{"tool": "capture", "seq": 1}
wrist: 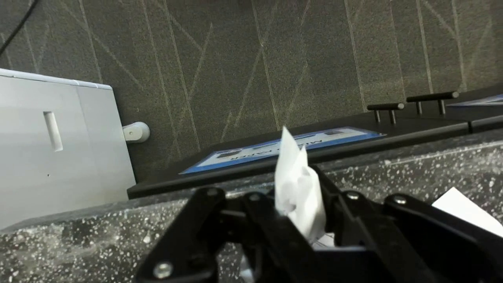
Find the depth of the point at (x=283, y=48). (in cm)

101.9cm

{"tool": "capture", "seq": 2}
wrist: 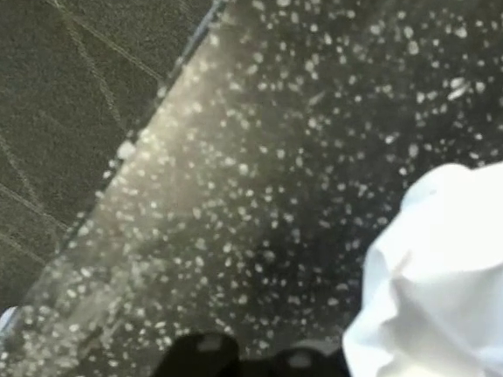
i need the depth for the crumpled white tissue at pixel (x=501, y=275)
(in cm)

11.0cm

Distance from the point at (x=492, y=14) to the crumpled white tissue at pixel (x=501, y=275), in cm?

6.2cm

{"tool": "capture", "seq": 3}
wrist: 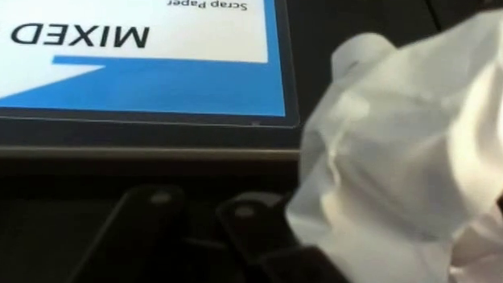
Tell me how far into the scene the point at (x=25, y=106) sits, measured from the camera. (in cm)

27.3cm

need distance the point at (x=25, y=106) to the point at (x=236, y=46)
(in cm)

11.0cm

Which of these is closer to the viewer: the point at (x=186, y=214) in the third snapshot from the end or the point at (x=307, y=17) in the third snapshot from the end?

The point at (x=186, y=214) in the third snapshot from the end

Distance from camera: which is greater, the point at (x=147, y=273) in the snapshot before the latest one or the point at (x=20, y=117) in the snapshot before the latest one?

The point at (x=20, y=117) in the snapshot before the latest one

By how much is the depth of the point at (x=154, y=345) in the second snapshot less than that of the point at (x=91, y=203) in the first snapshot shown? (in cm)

64.8cm

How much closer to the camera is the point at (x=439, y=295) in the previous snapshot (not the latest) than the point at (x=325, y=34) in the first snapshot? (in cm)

88.7cm

